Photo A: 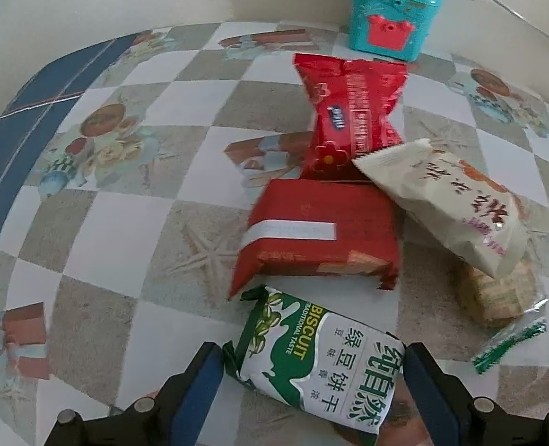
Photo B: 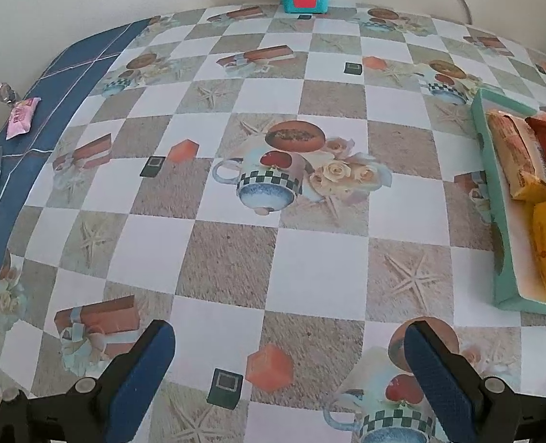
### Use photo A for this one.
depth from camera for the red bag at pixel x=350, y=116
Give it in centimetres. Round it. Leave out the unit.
14

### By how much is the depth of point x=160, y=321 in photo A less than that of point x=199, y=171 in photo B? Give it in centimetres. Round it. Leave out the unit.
12

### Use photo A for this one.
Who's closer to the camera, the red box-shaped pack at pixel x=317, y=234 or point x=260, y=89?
red box-shaped pack at pixel x=317, y=234

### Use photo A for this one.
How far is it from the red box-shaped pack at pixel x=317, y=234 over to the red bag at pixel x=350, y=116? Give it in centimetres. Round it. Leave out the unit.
6

